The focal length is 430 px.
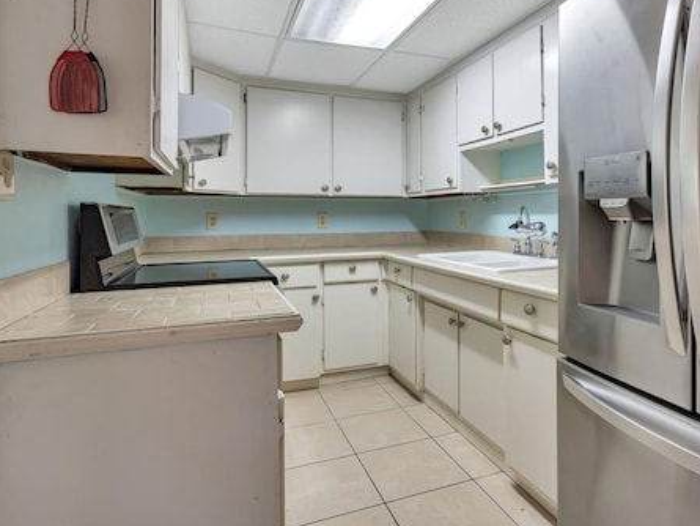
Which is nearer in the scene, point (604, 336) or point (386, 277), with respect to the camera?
point (604, 336)

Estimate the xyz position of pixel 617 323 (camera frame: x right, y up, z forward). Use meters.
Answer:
(0.59, -0.13, 0.90)

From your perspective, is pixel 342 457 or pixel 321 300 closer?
pixel 342 457

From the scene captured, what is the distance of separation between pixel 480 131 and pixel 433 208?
1284 mm

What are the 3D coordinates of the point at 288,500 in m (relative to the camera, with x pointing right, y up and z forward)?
(-0.23, -0.93, 1.81)

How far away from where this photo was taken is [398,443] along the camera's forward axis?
2179mm

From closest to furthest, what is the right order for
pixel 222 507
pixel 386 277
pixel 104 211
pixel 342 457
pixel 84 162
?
pixel 222 507
pixel 84 162
pixel 104 211
pixel 342 457
pixel 386 277

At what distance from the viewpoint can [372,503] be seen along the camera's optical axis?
175 centimetres

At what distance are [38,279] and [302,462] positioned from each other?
4.38 feet

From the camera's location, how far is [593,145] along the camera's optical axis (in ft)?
3.09

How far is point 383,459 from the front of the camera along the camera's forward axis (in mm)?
2053

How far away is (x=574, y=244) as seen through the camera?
1.02 m

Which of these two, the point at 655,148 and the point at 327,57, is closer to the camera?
the point at 655,148

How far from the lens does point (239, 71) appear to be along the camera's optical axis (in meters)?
2.88

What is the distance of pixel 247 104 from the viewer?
2987mm

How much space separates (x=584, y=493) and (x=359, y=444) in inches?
51.1

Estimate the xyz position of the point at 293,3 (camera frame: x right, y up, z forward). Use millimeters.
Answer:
(-248, 1178, 1953)

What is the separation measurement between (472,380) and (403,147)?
6.42 feet

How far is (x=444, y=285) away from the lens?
2.19m

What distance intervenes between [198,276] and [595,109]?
1.50 metres

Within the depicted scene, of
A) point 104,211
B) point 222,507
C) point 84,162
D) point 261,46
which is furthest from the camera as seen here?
point 261,46

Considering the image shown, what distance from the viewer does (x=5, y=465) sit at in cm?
100

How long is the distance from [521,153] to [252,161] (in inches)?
69.5
